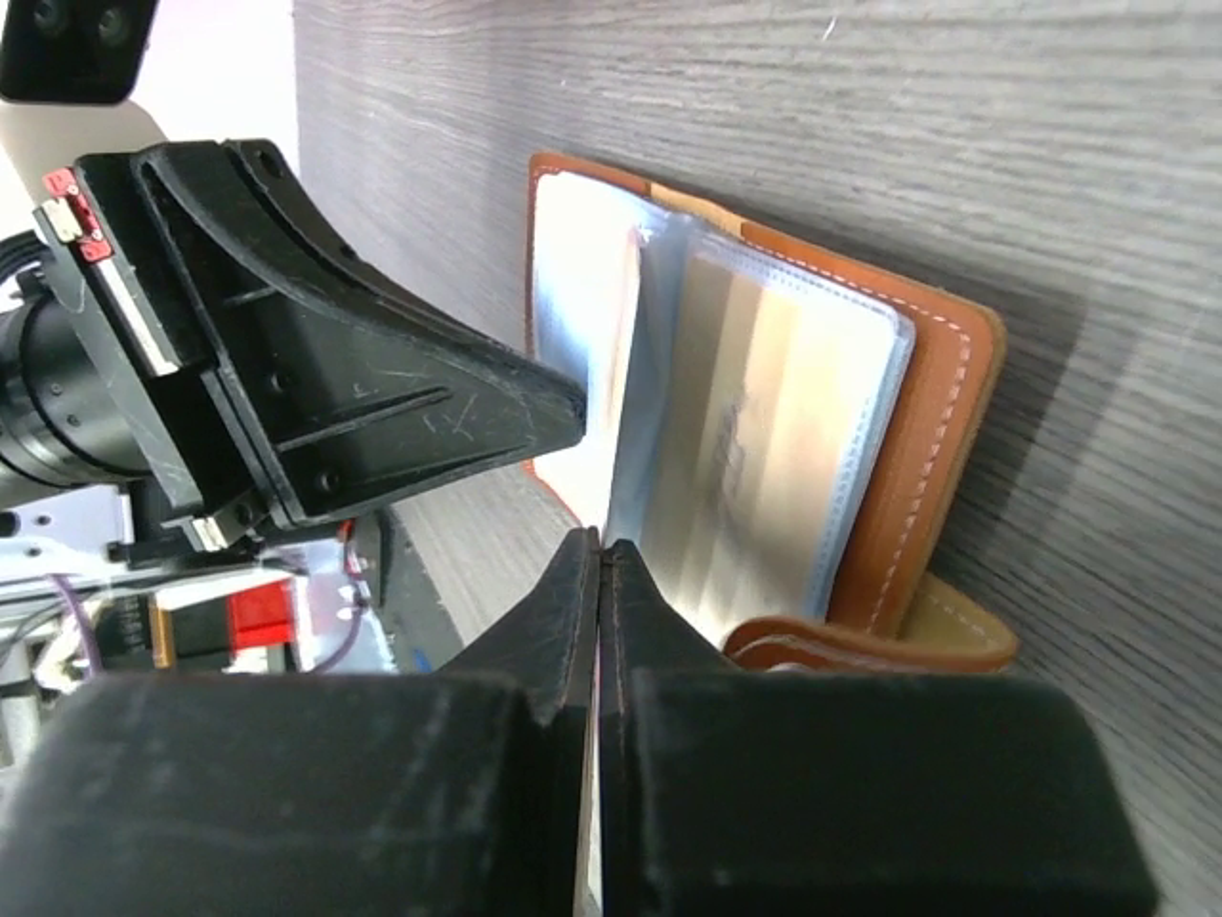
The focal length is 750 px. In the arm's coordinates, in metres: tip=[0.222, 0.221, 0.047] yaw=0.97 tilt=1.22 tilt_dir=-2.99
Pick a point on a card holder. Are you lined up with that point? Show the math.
Card holder: pixel (892, 616)
Where the gripper would land if lowered vertically: (699, 535)
Gap right in the picture ≈ 0.052 m
Gap up in the picture ≈ -0.002 m
Picture right, in the arm's axes = (cos(yaw), sin(yaw)) = (cos(0.97), sin(0.97)) = (0.565, 0.825)
Picture up, in the arm's axes = (-sin(yaw), cos(yaw)) = (-0.825, 0.565)
Move = gap right × picture right + gap up × picture up = 0.052 × (0.565, 0.825) + (-0.002) × (-0.825, 0.565) = (0.031, 0.042) m
New position = tip + move = (0.222, 0.221) + (0.031, 0.042) = (0.253, 0.263) m
Distance to move = √(0.031² + 0.042²) = 0.052 m
Lined up (within 0.02 m)? 0.052 ≥ 0.02, so no
